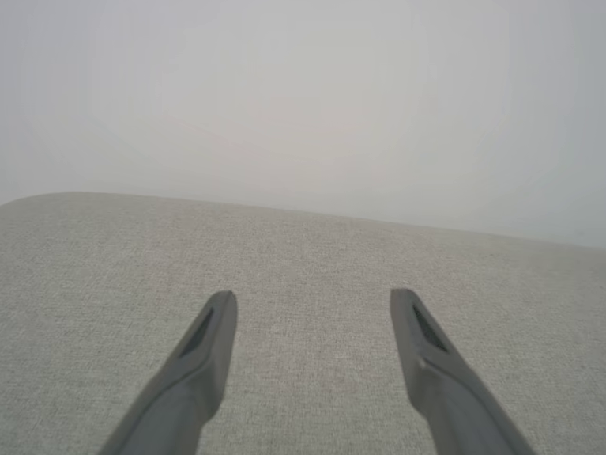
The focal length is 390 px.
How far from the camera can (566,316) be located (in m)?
0.328

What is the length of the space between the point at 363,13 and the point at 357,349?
487 mm

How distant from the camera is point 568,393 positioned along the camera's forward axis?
254 mm

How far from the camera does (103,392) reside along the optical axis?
0.750 feet

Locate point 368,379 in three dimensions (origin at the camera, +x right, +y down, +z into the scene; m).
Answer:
(0.043, 0.100, 0.251)

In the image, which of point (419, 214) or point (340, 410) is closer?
point (340, 410)

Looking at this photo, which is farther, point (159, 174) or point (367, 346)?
point (159, 174)

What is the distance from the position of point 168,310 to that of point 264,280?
82 mm

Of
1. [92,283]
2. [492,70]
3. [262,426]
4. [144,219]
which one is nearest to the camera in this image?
[262,426]

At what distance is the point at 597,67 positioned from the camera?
58.3cm

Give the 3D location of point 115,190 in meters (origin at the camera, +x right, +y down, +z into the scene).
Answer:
(-0.326, -0.065, 0.687)

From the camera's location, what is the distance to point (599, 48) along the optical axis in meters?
0.570

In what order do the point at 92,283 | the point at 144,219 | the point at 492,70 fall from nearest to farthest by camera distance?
the point at 92,283 < the point at 144,219 < the point at 492,70

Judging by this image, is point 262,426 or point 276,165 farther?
point 276,165

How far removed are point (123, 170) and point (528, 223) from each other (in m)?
0.741

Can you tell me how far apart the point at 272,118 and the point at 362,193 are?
200mm

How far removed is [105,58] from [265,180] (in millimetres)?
302

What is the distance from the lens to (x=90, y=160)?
2.182ft

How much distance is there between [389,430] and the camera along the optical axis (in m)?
0.222

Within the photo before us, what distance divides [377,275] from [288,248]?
0.304 feet

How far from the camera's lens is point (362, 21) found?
55.9 cm

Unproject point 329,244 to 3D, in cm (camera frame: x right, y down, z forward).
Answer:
(2.8, 1.7, 40.6)

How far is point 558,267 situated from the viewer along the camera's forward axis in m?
0.412
